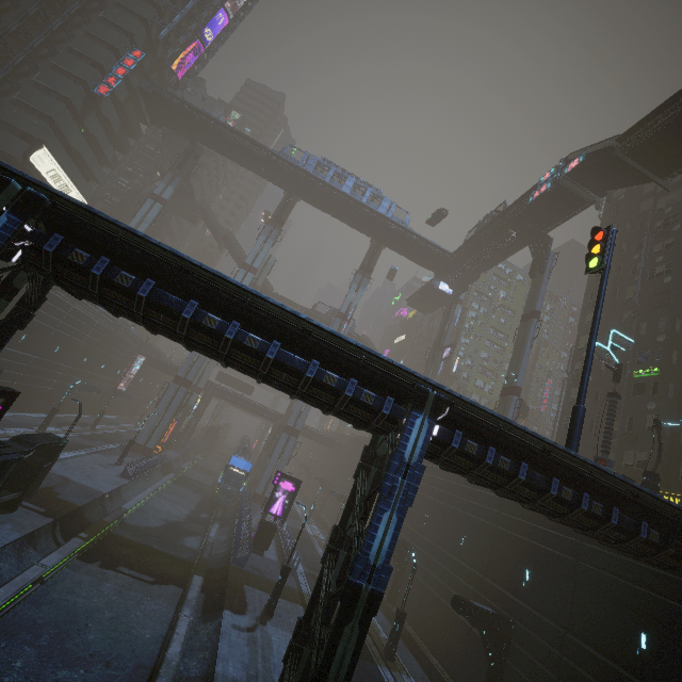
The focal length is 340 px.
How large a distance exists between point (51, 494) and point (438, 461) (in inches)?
931

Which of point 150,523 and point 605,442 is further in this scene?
point 150,523

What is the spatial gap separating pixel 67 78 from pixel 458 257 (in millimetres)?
52105

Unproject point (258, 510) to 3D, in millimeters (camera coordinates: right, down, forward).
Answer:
(-9604, 19766, 39656)

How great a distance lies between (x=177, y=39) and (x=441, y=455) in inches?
2565

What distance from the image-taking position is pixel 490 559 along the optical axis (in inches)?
872

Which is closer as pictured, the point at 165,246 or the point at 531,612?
the point at 165,246

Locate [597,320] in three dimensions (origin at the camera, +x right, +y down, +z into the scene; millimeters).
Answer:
(10328, -837, 13742)

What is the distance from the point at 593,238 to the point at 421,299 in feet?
162

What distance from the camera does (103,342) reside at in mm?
45312

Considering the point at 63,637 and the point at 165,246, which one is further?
the point at 63,637

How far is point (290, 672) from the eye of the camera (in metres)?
10.6

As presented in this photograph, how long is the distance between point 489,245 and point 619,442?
26990 millimetres

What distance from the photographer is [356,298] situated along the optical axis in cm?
5231

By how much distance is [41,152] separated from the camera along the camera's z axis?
1436 inches

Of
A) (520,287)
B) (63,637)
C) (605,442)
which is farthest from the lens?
(520,287)

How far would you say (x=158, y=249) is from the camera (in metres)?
10.1

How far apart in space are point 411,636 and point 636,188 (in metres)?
52.3

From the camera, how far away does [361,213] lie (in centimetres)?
4959

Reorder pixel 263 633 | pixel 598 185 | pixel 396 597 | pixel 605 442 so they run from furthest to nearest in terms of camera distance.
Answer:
pixel 598 185 → pixel 396 597 → pixel 605 442 → pixel 263 633

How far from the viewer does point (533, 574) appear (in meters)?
19.1

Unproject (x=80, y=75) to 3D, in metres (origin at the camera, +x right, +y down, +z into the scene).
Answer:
(-29.23, -29.82, 38.25)

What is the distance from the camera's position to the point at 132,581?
18141 millimetres
